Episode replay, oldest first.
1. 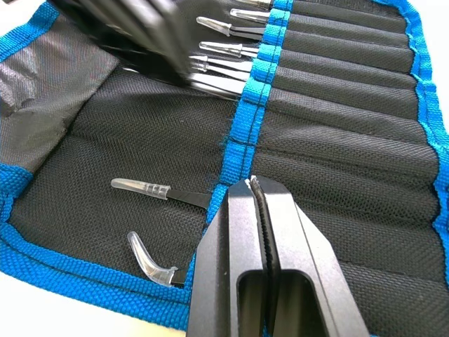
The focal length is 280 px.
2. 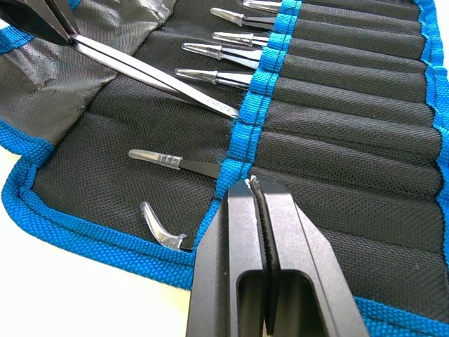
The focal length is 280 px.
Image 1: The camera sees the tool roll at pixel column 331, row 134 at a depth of 124 millimetres.
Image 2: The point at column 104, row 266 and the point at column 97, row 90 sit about 86 millimetres from each other.
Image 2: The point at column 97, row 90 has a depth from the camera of 136 millimetres.
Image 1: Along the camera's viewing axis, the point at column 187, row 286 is 93 millimetres out.
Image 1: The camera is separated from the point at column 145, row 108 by 135 millimetres.
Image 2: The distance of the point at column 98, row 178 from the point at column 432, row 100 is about 157 millimetres.
